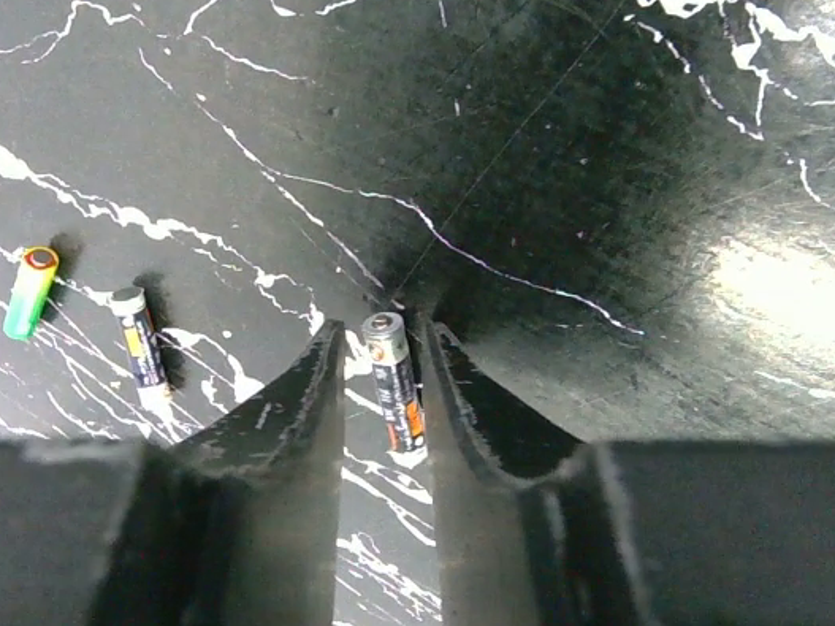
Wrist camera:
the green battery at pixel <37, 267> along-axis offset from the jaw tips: 4.3 centimeters.
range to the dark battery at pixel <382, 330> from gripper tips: 0.3 centimeters.
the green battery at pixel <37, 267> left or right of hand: Left.
